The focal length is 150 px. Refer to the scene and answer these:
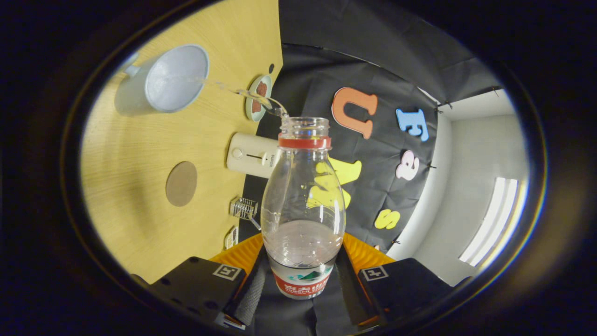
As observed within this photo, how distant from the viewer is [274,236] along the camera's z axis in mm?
93

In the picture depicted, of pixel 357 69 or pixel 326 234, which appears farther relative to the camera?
pixel 357 69

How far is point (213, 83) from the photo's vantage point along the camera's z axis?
0.683ft

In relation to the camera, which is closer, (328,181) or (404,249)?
(328,181)

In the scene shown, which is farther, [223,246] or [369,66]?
[369,66]

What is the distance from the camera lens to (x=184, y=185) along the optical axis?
239mm

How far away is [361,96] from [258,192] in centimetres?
88.0

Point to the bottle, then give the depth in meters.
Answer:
(303,205), 0.088 meters

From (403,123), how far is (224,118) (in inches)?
43.90

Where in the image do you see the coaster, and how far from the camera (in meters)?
(181, 183), 0.227 meters

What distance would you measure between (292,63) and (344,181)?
0.872 metres

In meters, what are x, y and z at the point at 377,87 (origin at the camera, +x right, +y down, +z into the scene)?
(0.487, -0.641, 0.759)

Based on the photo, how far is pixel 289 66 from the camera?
2.162ft

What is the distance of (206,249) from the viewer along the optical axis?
36.5cm

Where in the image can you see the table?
(135, 154)

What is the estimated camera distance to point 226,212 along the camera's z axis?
55.1cm

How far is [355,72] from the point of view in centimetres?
70.0

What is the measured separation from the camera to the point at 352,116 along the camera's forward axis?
0.798 meters

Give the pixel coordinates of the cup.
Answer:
[163,81]

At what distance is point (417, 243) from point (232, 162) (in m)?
2.195

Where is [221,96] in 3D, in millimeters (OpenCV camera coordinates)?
(-184, -198, 267)
